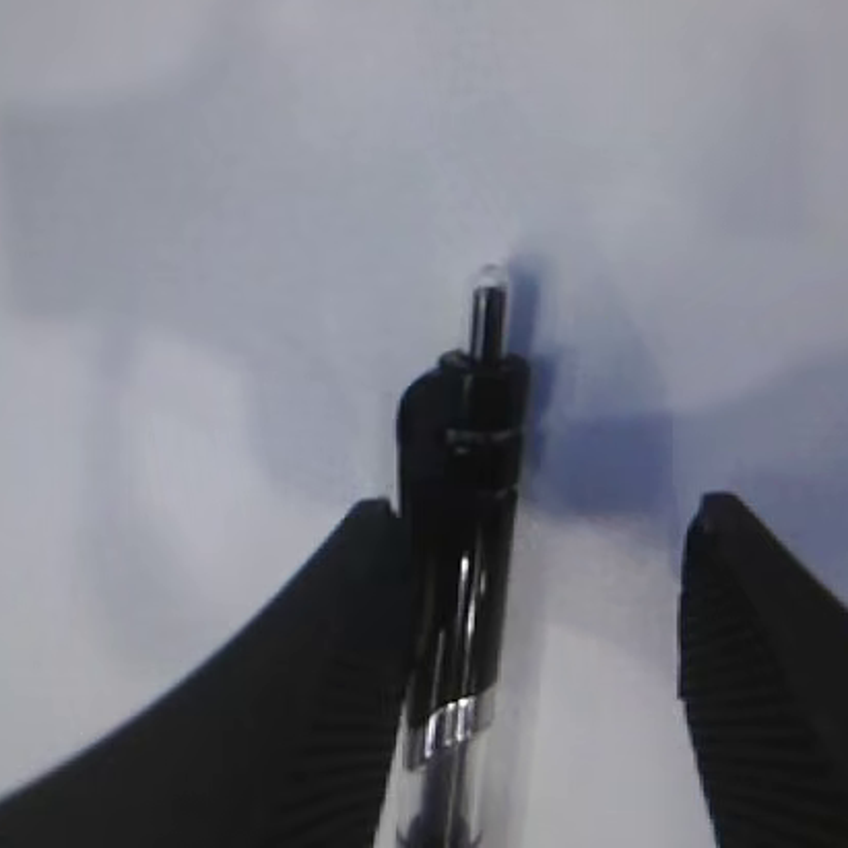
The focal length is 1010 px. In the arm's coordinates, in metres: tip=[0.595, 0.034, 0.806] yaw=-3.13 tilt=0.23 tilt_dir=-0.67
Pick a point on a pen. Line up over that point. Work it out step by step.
Pen: at (459, 622)
Going straight down, the gripper lands at: (549, 487)
Offset right in the image ≈ -0.010 m
Offset up in the image ≈ -0.014 m
Image right, in the arm's axes = (cos(yaw), sin(yaw)) = (cos(-3.13), sin(-3.13)) = (-1.000, -0.012)
Image up, in the arm's axes = (-sin(yaw), cos(yaw)) = (0.012, -1.000)
Move = offset right × image right + offset up × image up = -0.010 × (-1.000, -0.012) + (-0.014) × (0.012, -1.000) = (0.010, 0.014) m
Target = tip + move = (0.595, 0.034) + (0.010, 0.014) = (0.605, 0.048) m
Length of the move = √(0.010² + 0.014²) = 0.017 m
Lined up before the move (within 0.02 m)? 0.017 < 0.02, so yes
